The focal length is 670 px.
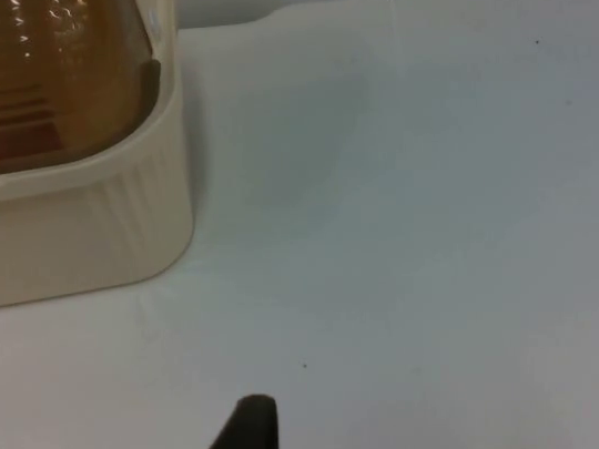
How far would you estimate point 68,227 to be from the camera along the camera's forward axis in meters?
0.434

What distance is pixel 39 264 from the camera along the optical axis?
0.459 metres

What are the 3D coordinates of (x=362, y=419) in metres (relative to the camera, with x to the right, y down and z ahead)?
(0.039, 0.120, 0.411)

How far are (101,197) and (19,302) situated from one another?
131mm

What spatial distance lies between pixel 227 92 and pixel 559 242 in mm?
334

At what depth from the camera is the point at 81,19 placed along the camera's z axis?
415mm

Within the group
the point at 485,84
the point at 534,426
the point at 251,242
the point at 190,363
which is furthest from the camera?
the point at 485,84

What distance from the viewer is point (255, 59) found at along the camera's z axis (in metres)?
0.687

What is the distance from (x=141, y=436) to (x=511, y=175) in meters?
0.341

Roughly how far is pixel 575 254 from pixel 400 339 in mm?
144

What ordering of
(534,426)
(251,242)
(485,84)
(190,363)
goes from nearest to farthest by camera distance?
(534,426) < (190,363) < (251,242) < (485,84)

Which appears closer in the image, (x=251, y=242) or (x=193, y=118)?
(x=251, y=242)

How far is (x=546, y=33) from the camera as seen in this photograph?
2.193ft

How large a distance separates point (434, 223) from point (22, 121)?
11.55 inches

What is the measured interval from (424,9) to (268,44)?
16.7cm

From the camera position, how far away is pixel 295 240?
0.517 metres

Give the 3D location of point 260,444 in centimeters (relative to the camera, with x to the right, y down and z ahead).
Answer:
(-0.5, 3.1, 9.3)

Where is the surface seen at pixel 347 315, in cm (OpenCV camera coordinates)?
(3.3, 6.3, 46.5)

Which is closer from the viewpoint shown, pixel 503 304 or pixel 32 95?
pixel 32 95

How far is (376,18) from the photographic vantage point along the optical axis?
717 mm

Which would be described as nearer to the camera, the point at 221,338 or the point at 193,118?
the point at 221,338

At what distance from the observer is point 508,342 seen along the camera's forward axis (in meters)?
0.439

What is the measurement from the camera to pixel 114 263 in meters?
0.476
